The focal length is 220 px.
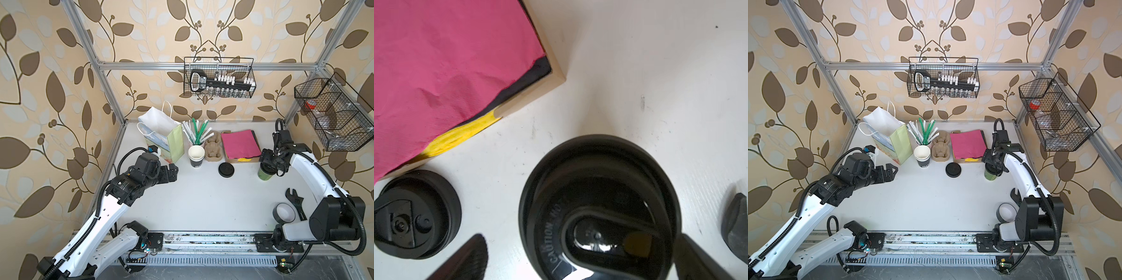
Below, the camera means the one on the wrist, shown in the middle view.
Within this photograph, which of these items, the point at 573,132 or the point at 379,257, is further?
the point at 379,257

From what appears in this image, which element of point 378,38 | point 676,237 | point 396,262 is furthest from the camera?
point 396,262

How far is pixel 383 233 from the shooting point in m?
0.247

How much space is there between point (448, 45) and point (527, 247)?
163 mm

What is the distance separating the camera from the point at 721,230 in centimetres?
21.0

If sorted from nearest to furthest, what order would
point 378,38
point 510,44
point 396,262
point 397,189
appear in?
point 510,44 < point 378,38 < point 397,189 < point 396,262

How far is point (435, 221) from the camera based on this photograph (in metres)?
0.234

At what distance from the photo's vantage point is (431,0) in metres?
0.180

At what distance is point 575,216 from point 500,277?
205 millimetres

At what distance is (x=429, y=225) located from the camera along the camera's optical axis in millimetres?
242

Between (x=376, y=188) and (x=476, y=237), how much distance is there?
0.253 metres

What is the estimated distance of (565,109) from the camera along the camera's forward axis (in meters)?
0.222

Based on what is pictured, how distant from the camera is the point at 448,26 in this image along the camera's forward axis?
18.1 centimetres

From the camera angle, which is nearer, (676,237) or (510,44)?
(676,237)

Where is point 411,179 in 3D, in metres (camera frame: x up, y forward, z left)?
(-0.038, 0.246, 0.156)

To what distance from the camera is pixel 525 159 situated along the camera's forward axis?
23.7 centimetres

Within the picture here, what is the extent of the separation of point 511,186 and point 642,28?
8.09 inches

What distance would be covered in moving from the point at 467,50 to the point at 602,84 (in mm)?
125

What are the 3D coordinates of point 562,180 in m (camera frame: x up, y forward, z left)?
(-0.018, 0.106, -0.001)

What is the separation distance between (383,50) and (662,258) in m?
0.253

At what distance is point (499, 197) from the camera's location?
0.248 m

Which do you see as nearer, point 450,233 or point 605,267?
point 605,267

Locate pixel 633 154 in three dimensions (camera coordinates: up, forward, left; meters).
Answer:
(-0.007, 0.108, -0.037)
